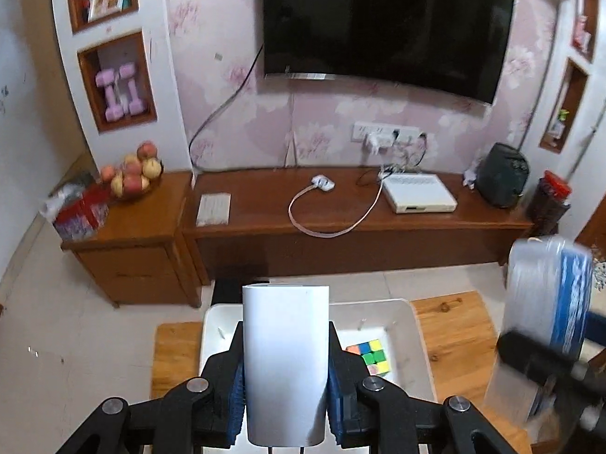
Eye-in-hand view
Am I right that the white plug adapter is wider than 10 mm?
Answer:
Yes
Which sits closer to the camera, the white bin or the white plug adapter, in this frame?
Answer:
The white plug adapter
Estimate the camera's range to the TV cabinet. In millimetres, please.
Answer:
1048 mm
